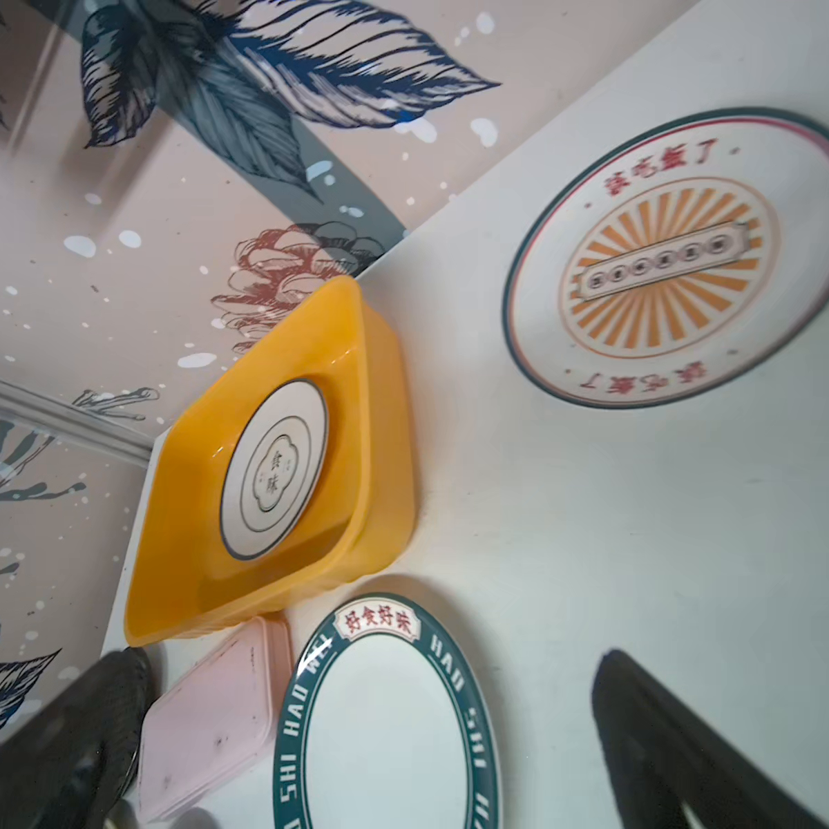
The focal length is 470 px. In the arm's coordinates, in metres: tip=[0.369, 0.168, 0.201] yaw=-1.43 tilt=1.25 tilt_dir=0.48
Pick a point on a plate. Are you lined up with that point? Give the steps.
Plate: at (383, 738)
Where the gripper would land, going straight down: (668, 721)
Gap right in the image: about -0.164 m
Gap up in the image: about 0.001 m
Image right, in the arm's axes = (cos(yaw), sin(yaw)) = (cos(-1.43), sin(-1.43)) = (0.140, -0.990)
Image up, in the arm's axes = (-sin(yaw), cos(yaw)) = (0.990, 0.140)
Move = gap right * image right + gap up * image up = -0.164 * (0.140, -0.990) + 0.001 * (0.990, 0.140) = (-0.022, 0.163) m
Target = tip + move = (0.369, 0.168) + (-0.022, 0.163) = (0.347, 0.331) m
Distance to move = sqrt((-0.022)^2 + 0.163^2) = 0.164 m
Lined up (within 0.02 m)? 0.164 >= 0.02, so no
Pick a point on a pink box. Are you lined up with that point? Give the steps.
Pink box: at (208, 729)
Where the gripper would land, going straight down: (668, 721)
Gap right in the image: about -0.331 m
Gap up in the image: about 0.014 m
Image right, in the arm's axes = (cos(yaw), sin(yaw)) = (cos(-1.43), sin(-1.43)) = (0.140, -0.990)
Image up, in the arm's axes = (-sin(yaw), cos(yaw)) = (0.990, 0.140)
Move = gap right * image right + gap up * image up = -0.331 * (0.140, -0.990) + 0.014 * (0.990, 0.140) = (-0.032, 0.330) m
Target = tip + move = (0.369, 0.168) + (-0.032, 0.330) = (0.337, 0.498) m
Distance to move = sqrt((-0.032)^2 + 0.330^2) = 0.332 m
Lined up (within 0.02 m)? 0.332 >= 0.02, so no
